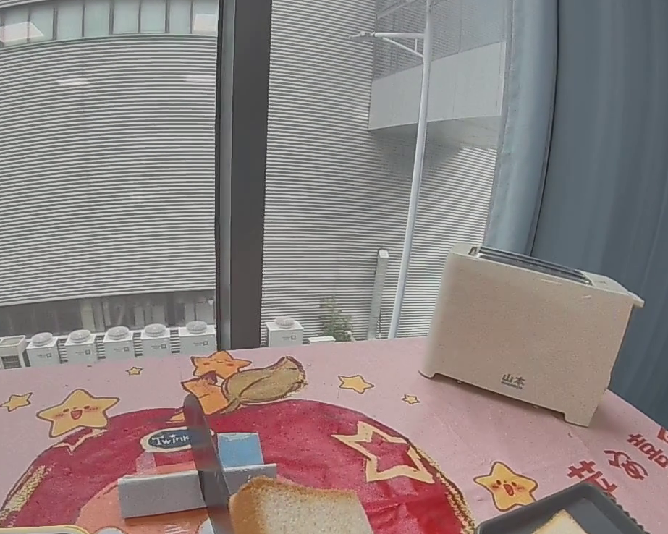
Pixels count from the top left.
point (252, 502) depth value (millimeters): 82
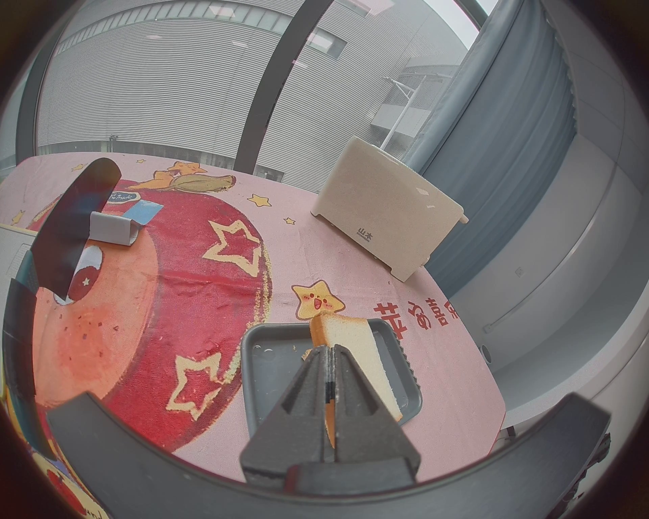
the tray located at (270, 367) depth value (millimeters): 118
